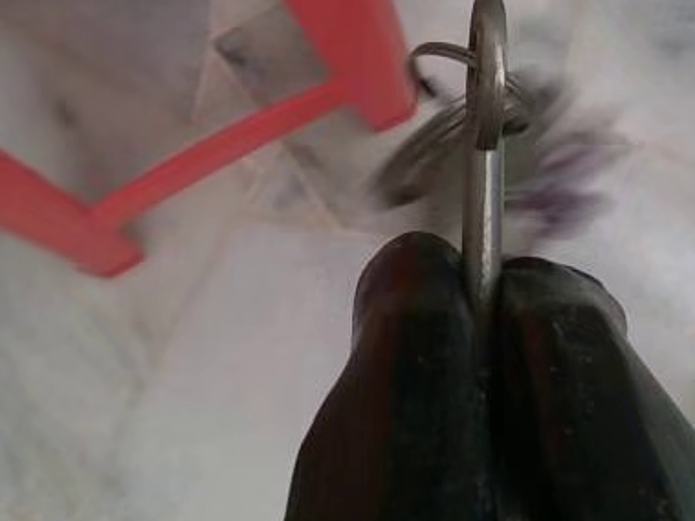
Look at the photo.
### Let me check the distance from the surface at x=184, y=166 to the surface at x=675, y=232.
41.8 centimetres.

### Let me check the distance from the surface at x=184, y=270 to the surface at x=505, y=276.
60.9 centimetres.

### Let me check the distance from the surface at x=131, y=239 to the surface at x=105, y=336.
9.2 centimetres.

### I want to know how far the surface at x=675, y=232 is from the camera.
63.5 centimetres.

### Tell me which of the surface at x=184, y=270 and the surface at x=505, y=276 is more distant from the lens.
The surface at x=184, y=270.

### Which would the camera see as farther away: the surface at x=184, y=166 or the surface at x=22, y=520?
The surface at x=22, y=520.

